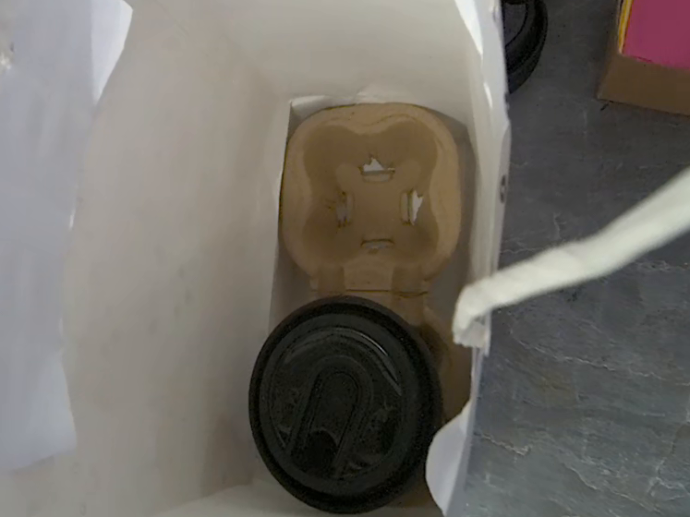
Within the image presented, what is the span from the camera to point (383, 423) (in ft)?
0.897

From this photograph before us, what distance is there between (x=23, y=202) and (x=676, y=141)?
0.368 metres

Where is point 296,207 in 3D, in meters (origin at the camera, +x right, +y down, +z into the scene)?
(-0.031, -0.030, 0.379)

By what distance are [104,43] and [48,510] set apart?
143 mm

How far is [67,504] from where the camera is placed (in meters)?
0.197

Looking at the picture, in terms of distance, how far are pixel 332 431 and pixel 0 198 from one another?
16.5 centimetres

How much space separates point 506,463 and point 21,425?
0.925 ft

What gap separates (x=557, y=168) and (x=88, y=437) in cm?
31.3

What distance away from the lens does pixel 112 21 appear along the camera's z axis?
0.208 m

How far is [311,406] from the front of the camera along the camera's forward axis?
0.281 m

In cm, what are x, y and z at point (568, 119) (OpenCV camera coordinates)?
(14.1, -8.4, 40.7)

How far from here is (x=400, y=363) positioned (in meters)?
0.279

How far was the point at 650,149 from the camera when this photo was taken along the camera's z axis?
395mm

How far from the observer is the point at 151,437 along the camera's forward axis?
0.251 metres

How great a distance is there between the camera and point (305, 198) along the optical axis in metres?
0.380

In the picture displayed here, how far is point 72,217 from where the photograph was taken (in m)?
0.204

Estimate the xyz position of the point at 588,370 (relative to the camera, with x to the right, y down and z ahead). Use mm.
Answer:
(140, 60, 378)
